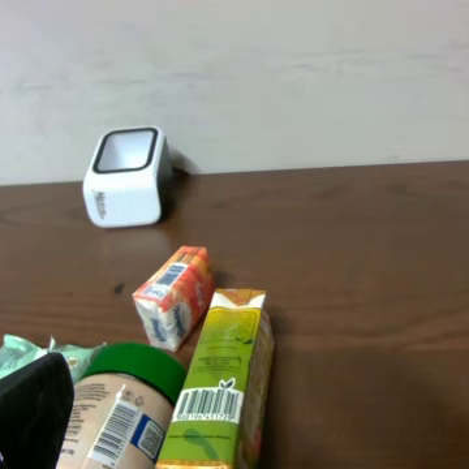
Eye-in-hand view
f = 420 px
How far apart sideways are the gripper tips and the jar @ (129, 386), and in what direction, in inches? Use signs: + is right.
-3.1
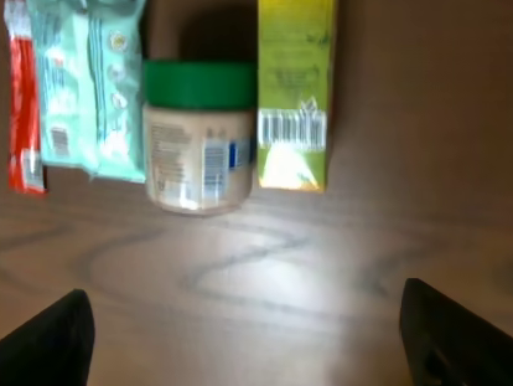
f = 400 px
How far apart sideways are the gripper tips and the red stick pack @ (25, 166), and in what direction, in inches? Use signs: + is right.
-6.5
